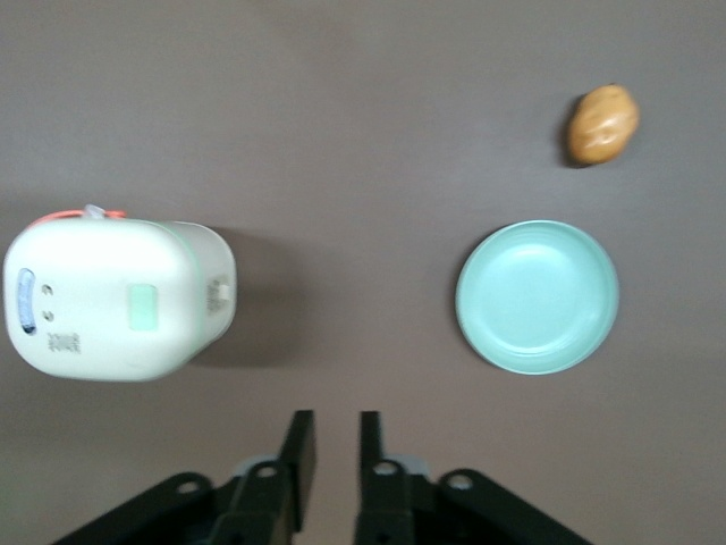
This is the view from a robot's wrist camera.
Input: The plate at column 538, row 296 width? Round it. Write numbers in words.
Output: twenty-one centimetres
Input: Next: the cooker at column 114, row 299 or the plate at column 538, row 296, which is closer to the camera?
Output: the cooker
